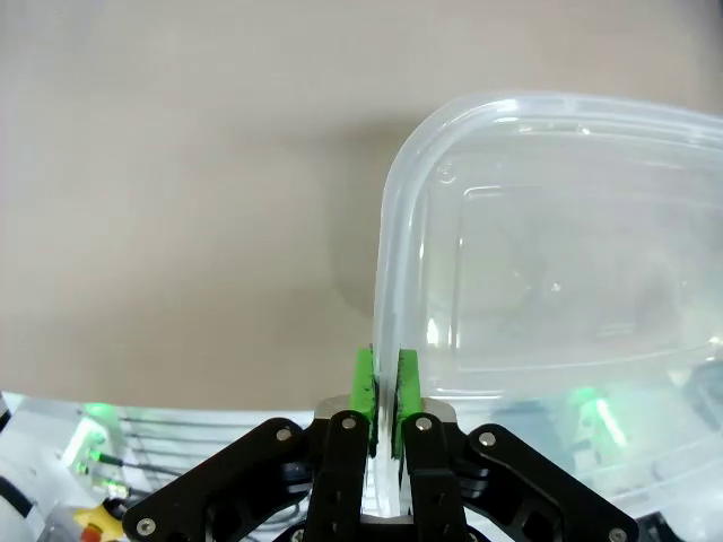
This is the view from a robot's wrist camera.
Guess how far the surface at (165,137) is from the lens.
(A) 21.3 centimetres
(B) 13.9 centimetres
A

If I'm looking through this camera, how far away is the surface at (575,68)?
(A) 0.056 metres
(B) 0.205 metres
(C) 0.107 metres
B

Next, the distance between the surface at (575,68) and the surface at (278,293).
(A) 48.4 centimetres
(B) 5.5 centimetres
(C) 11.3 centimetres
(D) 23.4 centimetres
D

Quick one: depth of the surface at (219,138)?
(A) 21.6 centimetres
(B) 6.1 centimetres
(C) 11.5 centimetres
A

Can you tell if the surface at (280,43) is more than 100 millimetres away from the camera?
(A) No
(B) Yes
B

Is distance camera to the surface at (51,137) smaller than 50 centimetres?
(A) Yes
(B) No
A

